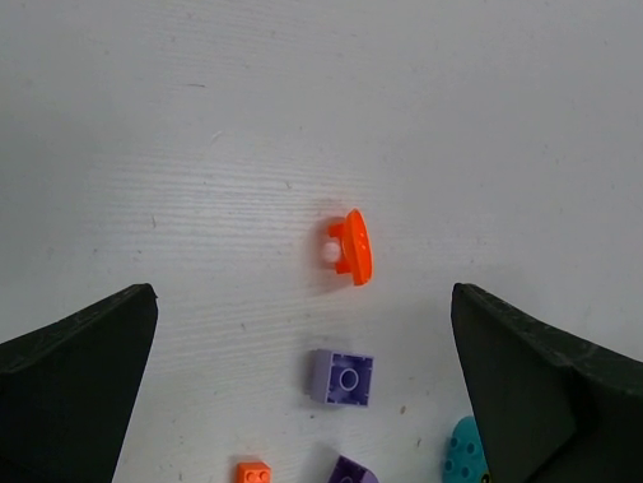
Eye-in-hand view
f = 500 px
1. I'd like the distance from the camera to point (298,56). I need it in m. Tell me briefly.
Close to 0.334 metres.
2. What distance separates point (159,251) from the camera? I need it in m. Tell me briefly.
Depth: 0.278 metres.
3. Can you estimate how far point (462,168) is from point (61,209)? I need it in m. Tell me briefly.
Somewhere around 0.287 metres.
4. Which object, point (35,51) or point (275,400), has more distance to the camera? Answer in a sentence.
Point (275,400) is the farther one.
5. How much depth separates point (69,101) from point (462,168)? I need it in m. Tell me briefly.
Roughly 0.132 metres farther from the camera.
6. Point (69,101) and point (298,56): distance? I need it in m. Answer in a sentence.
I'd say 0.147 metres.
